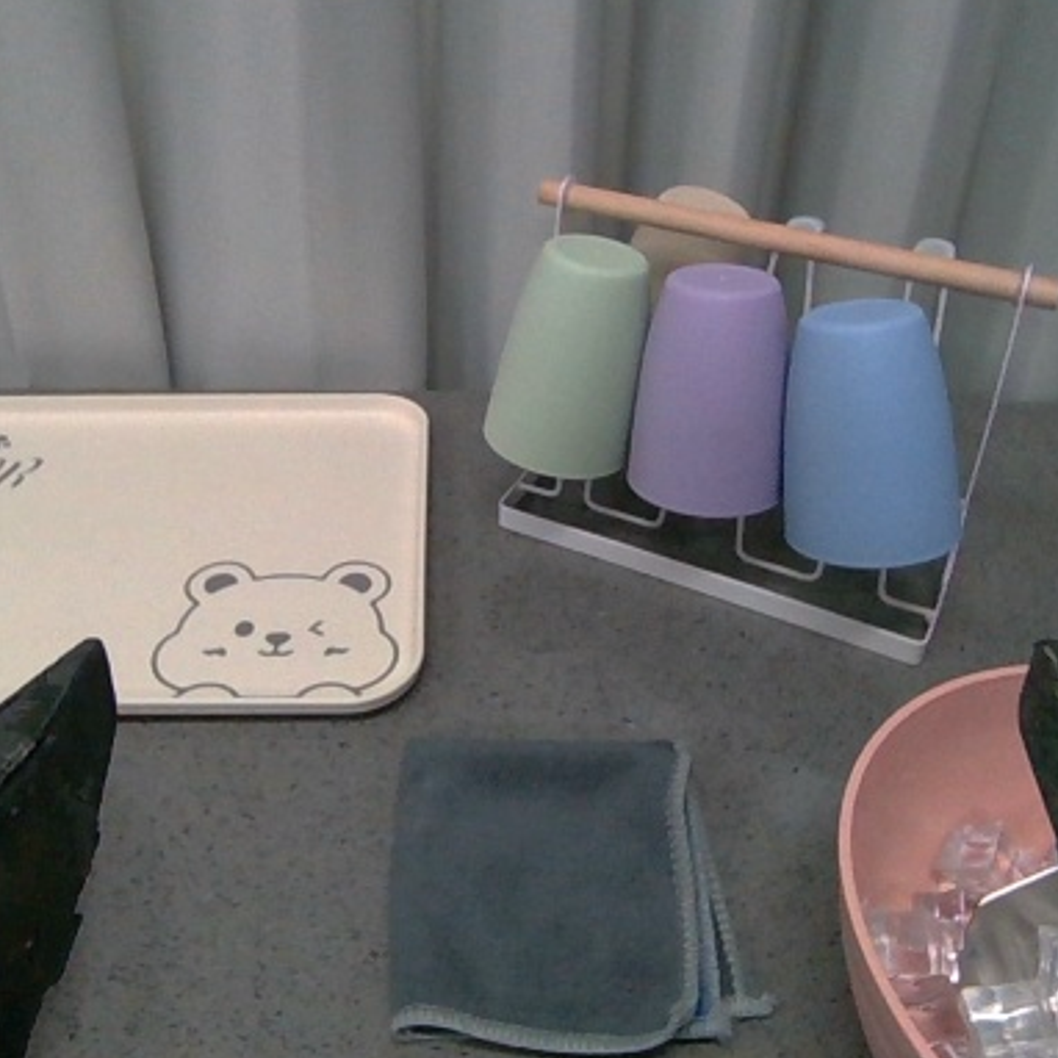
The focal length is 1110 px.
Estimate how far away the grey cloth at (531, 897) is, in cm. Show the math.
True span ≈ 12.0 cm
Opposite edges: (391, 897), (721, 897)
Span in pixels = 721 - 391 = 330 px
Depth = focal length × true span / span in pixels = 1110 × 12.0 / 330 = 40.4 cm
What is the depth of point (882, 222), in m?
0.701
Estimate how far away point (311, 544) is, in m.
0.597
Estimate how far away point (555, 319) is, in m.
0.533
